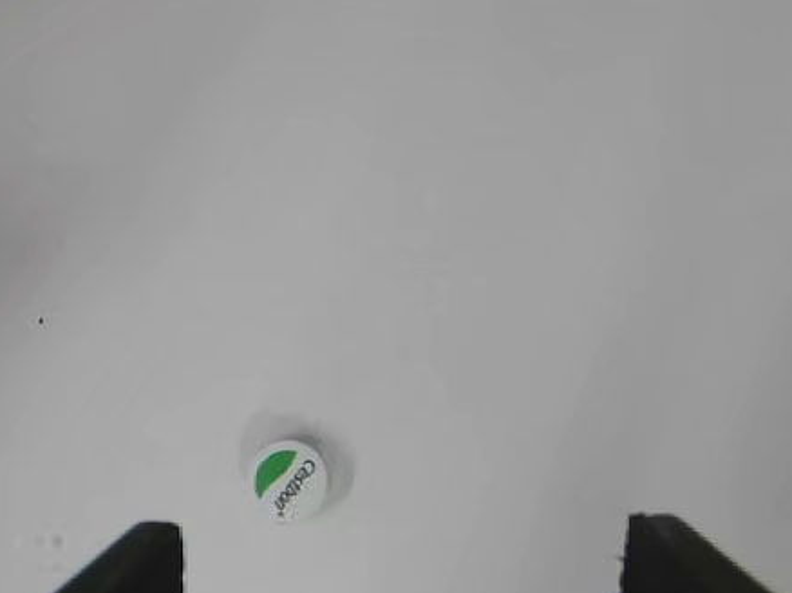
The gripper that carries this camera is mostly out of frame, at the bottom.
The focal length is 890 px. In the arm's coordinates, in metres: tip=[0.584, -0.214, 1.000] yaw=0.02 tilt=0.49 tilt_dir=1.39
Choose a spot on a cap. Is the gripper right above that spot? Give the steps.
Cap: at (290, 481)
Going straight down, the gripper lands at: (338, 497)
Error right in the image ≈ -0.019 m
Error up in the image ≈ 0.007 m
Image right, in the arm's axes = (cos(yaw), sin(yaw)) = (cos(0.02), sin(0.02)) = (1.000, 0.020)
Image up, in the arm's axes = (-sin(yaw), cos(yaw)) = (-0.020, 1.000)
Move = error right * image right + error up * image up = -0.019 * (1.000, 0.020) + 0.007 * (-0.020, 1.000) = (-0.019, 0.007) m
Target = tip + move = (0.584, -0.214) + (-0.019, 0.007) = (0.565, -0.207) m
Length of the move = sqrt((-0.019)^2 + 0.007^2) = 0.02025 m
Lined up (within 0.02 m)? 0.02025 >= 0.02, so no
